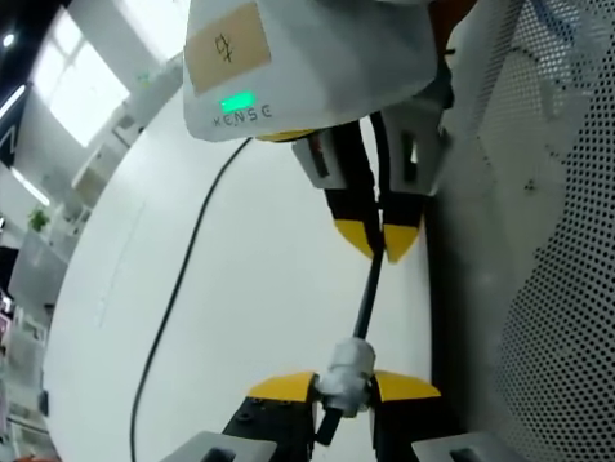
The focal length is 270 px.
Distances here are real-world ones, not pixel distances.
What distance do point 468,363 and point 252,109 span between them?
20.0cm

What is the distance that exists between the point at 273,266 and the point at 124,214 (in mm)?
556

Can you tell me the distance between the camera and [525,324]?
0.445ft

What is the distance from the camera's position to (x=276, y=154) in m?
0.39

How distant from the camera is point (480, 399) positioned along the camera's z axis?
5.30 inches

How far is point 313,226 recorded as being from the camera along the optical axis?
282 mm

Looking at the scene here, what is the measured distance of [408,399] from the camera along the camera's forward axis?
0.238 ft

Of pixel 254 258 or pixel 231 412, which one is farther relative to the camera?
pixel 254 258

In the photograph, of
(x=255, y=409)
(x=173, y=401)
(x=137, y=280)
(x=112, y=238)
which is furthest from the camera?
(x=112, y=238)

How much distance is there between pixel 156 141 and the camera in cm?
82.4

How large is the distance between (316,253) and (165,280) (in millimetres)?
241

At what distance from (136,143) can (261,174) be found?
3.442ft

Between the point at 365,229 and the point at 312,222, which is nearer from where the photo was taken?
the point at 365,229

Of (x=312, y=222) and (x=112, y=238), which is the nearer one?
(x=312, y=222)

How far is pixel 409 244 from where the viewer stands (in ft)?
0.48

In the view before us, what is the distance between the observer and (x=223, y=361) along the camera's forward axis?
24.1 cm

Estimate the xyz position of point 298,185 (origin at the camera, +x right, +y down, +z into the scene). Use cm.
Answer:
(-1.2, -5.6, 32.9)

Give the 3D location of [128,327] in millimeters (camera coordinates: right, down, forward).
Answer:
(-292, 144, 348)

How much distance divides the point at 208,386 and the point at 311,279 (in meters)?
0.16

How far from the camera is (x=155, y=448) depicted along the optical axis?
215 mm

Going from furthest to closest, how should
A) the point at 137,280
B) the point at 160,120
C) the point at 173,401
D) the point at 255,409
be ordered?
the point at 160,120 → the point at 137,280 → the point at 173,401 → the point at 255,409

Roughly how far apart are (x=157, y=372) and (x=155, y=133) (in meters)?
0.95

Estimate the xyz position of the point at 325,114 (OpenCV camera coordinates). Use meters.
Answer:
(0.003, -0.021, 0.046)
